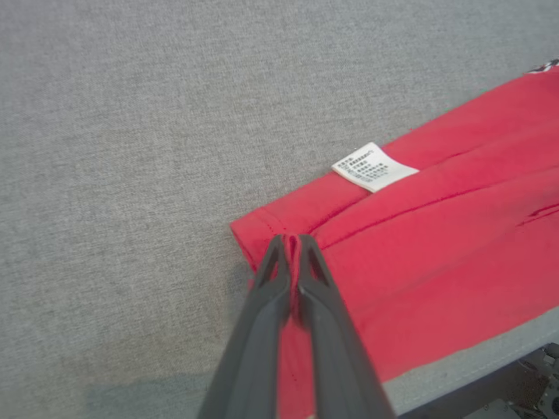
**Question:** Where in the image do you see the garment, and how far from the camera (in cm)?
**Answer:** (452, 232), 13.6 centimeters

**Question:** I'm wondering how far point (184, 141) is from point (363, 315).
**Answer:** 12.1 centimeters

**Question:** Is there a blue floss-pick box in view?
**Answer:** No

**Question:** depth from camera for point (49, 281)
**Answer:** 13.2 centimeters

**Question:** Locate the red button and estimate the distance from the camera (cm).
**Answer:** Not in this picture

